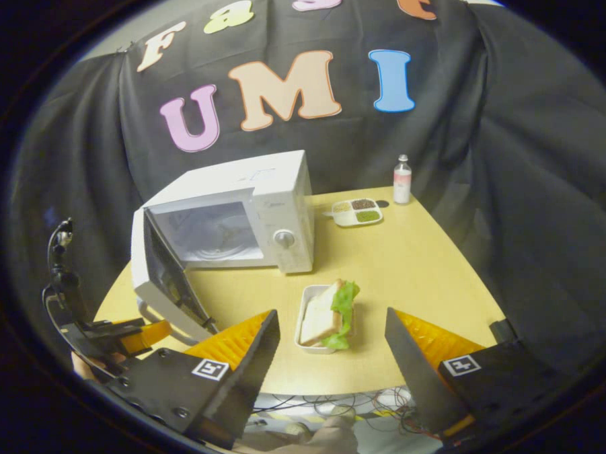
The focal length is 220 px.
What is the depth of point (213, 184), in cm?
45.2
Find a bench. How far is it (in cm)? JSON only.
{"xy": [410, 259], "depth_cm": 51.4}
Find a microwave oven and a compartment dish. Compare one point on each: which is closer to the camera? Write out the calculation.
Microwave oven: at (249, 206), depth: about 42.8 cm
Compartment dish: at (357, 212), depth: about 71.2 cm
Depths: 42.8 < 71.2
Closer to the camera: microwave oven
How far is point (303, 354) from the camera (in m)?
0.33
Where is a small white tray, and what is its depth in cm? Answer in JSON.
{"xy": [303, 313], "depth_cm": 39.2}
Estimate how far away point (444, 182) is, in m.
0.88
